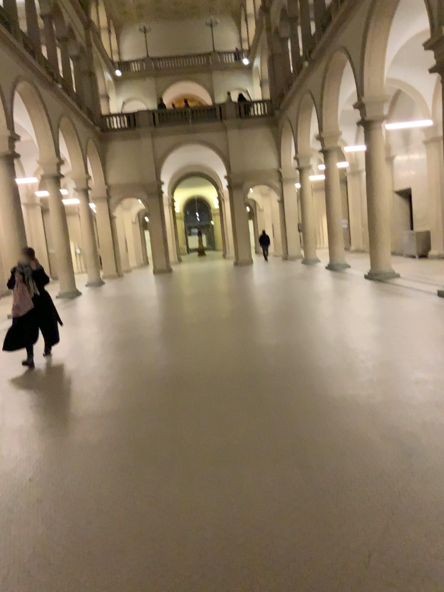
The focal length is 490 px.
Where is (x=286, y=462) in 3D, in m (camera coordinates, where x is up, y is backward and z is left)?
(-1.19, -3.38, -0.45)

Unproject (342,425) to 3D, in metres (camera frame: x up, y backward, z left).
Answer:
(-1.08, -3.91, -0.96)

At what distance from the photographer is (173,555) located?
98.6 inches

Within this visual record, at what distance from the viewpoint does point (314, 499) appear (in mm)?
2891

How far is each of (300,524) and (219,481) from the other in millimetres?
707

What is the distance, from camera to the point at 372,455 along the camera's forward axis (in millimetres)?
3369

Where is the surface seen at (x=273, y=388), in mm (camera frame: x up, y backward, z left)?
(-1002, -4973, -525)

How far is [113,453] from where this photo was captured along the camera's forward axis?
3.80m

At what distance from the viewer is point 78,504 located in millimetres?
3088

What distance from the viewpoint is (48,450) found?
3.97m

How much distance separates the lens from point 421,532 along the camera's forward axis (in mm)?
2508

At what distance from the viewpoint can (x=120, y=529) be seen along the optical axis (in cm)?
277

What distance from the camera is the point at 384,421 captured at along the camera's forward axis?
155 inches

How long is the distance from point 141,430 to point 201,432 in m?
0.55
